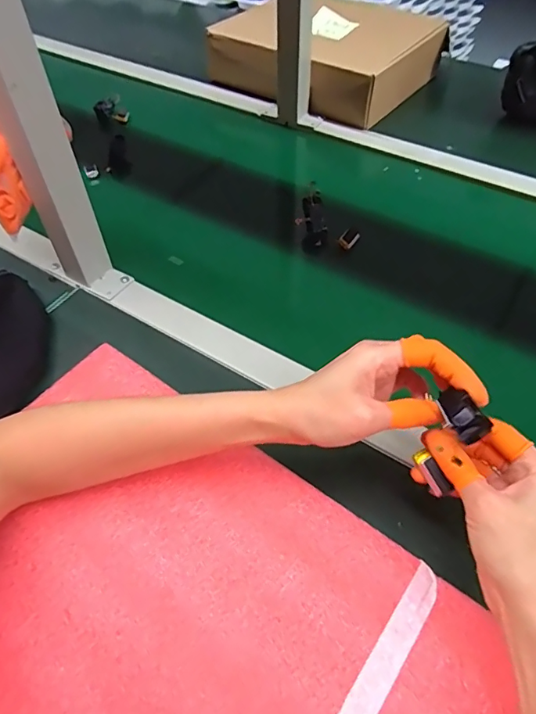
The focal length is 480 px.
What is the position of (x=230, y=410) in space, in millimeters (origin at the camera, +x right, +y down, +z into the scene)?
(-25, 36, 328)

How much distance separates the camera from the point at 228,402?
33.3 cm

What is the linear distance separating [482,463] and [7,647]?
1.104ft

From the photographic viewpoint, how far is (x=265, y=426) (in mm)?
324

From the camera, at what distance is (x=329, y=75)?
727 millimetres

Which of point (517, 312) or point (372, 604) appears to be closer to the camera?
point (372, 604)

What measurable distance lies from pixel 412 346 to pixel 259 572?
0.189m

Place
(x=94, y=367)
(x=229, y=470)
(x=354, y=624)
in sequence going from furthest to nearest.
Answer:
(x=94, y=367) > (x=229, y=470) > (x=354, y=624)

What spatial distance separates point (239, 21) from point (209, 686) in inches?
37.40

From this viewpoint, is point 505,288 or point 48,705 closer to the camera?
point 48,705

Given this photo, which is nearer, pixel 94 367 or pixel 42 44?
pixel 94 367

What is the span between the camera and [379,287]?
59.1 cm

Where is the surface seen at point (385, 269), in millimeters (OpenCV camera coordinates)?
(142, -106, 583)

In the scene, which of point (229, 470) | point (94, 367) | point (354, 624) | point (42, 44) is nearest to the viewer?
point (354, 624)

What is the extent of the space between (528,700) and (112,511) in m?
0.285

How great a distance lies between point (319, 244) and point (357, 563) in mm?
366

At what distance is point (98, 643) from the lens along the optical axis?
0.318m

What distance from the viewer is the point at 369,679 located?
303mm

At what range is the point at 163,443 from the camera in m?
0.339

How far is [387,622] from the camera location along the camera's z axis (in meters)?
0.320

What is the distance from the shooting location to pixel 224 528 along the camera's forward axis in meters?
0.361

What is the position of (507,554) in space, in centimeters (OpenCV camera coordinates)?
(13.0, 10.7, 26.2)

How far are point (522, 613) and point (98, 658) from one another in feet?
0.839
